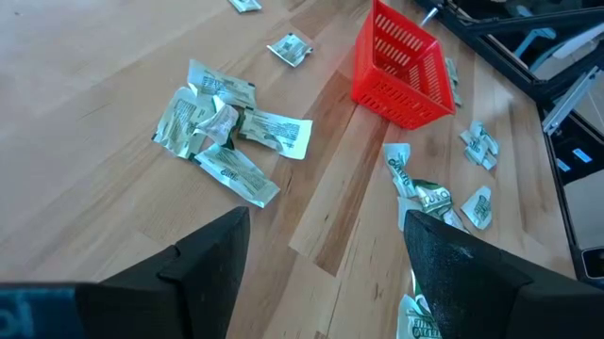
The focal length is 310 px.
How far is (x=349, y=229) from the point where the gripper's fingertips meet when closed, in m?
0.156

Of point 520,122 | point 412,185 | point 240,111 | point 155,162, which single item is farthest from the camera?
point 520,122

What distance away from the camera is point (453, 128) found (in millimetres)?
433

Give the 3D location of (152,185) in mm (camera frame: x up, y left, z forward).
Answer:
(-8, 100, 201)

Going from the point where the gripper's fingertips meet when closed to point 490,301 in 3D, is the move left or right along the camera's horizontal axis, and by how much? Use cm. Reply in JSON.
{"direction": "right", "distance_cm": 3.3}

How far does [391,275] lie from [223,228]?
0.206m

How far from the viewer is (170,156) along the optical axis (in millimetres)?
216

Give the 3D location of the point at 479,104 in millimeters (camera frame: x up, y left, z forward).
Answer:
(116, -302, 521)

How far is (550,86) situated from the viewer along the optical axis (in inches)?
25.33

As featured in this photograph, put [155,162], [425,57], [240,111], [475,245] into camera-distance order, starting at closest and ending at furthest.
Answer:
[475,245] → [155,162] → [240,111] → [425,57]

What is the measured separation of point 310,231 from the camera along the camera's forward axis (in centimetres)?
24.1

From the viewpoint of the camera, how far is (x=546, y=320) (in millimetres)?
55

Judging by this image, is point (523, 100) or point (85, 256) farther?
point (523, 100)

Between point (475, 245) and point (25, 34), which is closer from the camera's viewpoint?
point (475, 245)

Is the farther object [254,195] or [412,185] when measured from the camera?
[412,185]

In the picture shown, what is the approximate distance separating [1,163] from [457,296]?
22.9 centimetres

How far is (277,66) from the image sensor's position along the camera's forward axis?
12.55 inches

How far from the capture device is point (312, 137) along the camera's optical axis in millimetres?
292

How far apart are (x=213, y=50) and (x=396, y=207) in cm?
23.1

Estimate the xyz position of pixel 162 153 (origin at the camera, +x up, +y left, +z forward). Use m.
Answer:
(0.013, 0.100, 0.214)

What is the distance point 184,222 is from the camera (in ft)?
0.653

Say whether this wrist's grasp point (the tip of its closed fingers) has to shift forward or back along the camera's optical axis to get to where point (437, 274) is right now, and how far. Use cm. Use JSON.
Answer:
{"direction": "back", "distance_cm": 2.0}

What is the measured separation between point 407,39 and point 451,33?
29.5 cm

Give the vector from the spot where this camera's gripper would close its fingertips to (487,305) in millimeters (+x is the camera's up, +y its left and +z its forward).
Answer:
(-12, -32, -39)

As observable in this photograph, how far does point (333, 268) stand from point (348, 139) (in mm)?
137

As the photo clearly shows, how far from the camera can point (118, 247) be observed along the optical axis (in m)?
0.175

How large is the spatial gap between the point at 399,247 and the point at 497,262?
0.217 m
